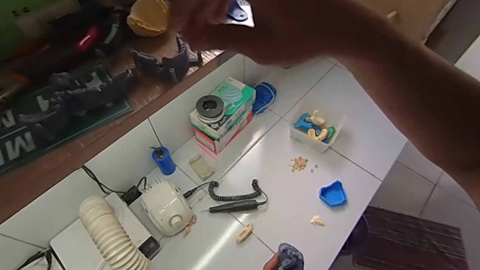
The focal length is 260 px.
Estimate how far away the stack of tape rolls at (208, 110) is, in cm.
81.5
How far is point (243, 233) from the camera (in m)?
0.74
